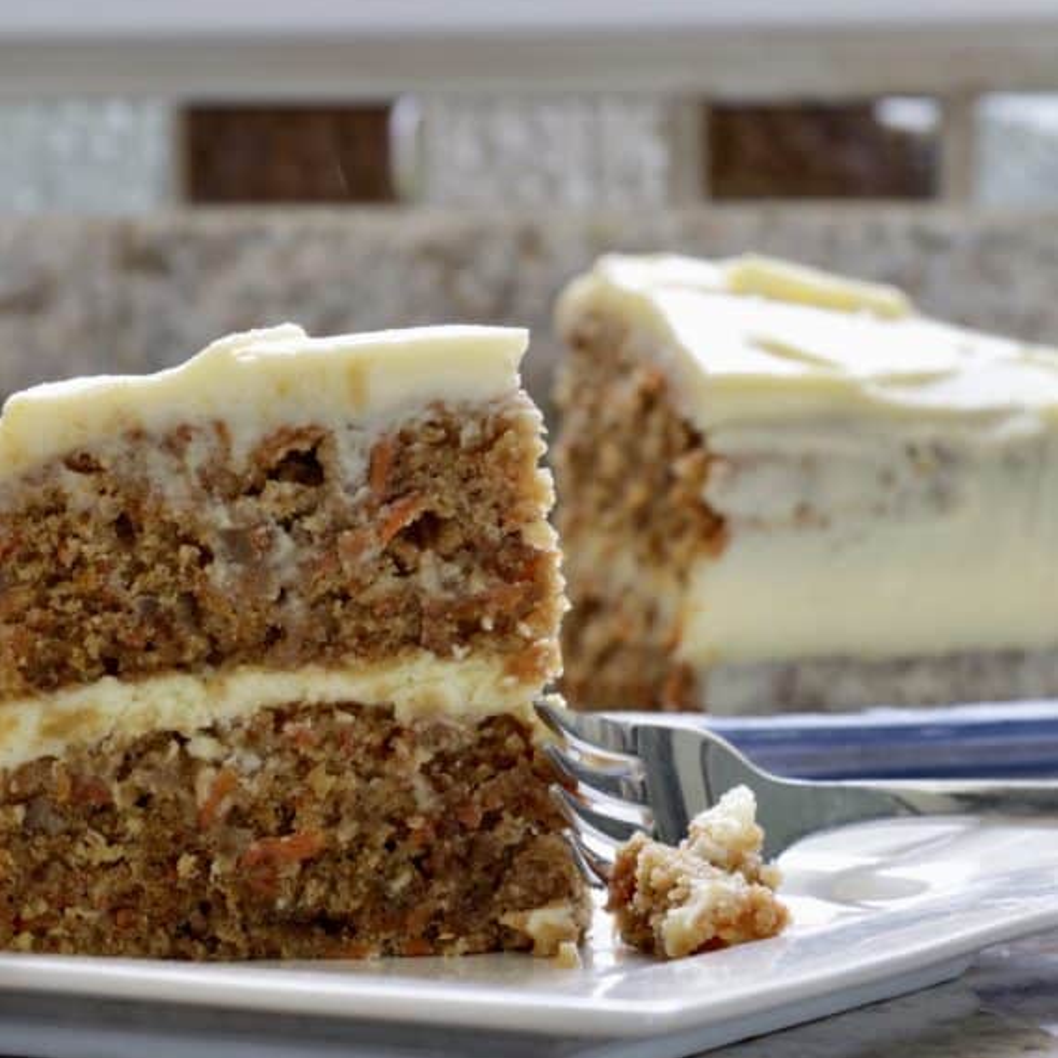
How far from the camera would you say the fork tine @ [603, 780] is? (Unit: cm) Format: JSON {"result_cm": 59.1}
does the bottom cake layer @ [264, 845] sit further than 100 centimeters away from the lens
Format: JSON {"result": false}
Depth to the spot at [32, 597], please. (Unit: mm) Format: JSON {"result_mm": 583}
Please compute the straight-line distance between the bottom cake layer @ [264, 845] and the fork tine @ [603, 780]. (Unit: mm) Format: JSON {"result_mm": 52}
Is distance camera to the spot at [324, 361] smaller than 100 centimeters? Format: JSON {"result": true}
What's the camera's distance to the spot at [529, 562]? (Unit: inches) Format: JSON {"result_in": 23.4}
